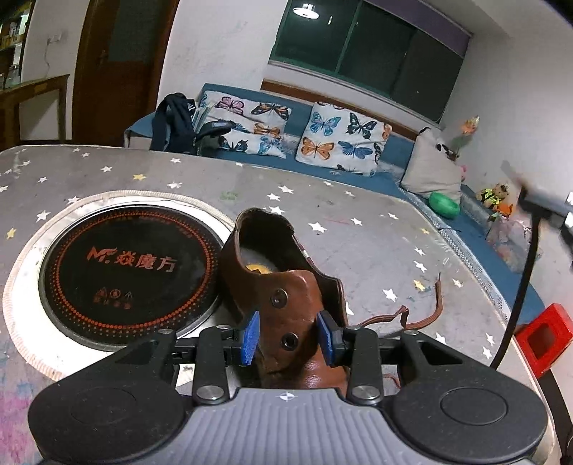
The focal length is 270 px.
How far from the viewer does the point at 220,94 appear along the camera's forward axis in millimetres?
1548

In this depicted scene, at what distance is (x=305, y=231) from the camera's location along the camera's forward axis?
1.339 ft

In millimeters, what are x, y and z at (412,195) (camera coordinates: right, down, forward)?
(991, -450, 1916)

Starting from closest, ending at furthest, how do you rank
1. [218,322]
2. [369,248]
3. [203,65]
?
[218,322] → [369,248] → [203,65]

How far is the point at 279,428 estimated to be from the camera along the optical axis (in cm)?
4.8

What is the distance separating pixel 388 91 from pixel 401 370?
10.055ft

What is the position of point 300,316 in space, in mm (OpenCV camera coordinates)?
(8, 40, 159)

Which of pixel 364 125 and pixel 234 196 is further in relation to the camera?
pixel 364 125

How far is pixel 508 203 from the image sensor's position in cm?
162.7

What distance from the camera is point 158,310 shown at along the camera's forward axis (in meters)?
0.233

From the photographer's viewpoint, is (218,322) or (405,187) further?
(405,187)

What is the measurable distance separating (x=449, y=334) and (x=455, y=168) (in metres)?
2.300

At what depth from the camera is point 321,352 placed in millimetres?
164

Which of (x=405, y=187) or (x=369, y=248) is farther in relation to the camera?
(x=405, y=187)

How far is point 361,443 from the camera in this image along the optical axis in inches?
1.68

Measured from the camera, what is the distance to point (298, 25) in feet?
6.103

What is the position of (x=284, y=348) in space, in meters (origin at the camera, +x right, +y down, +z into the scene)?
(-0.002, 0.061, 0.160)

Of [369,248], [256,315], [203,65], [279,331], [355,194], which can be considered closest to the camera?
[256,315]

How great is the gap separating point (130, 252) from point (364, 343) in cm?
28.8

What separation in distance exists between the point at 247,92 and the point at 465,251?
1.788 meters

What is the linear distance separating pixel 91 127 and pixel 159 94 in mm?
850

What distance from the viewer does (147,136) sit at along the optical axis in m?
1.058

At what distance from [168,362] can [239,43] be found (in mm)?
2115
